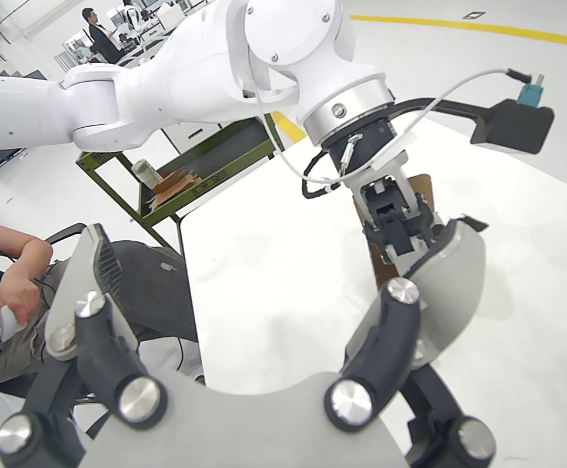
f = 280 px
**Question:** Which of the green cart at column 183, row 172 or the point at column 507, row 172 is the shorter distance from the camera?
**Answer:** the point at column 507, row 172

